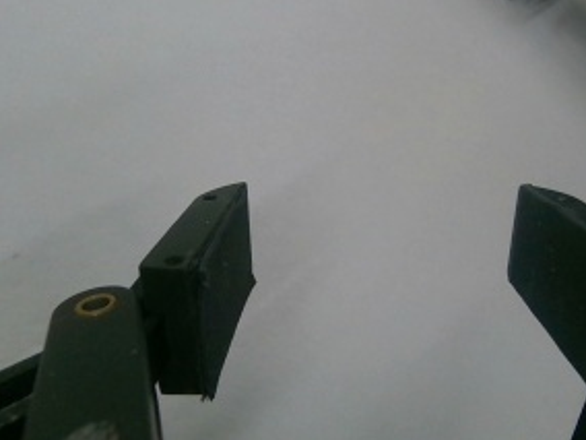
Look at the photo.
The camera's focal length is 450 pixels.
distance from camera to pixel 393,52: 9.9 inches.
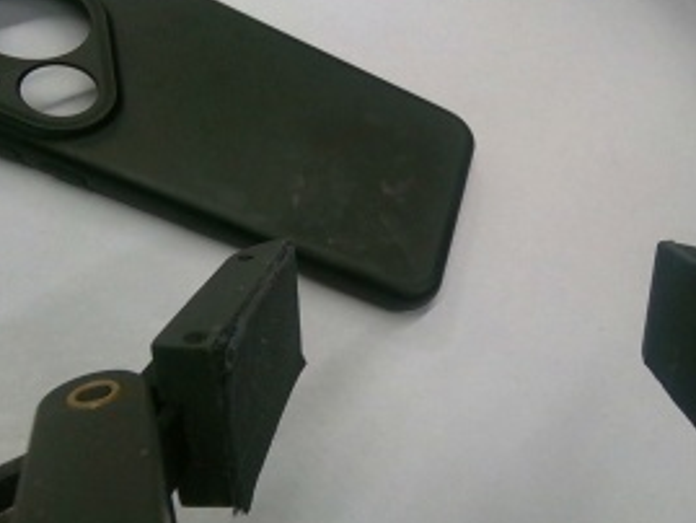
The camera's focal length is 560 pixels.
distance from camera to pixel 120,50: 6.7 inches.
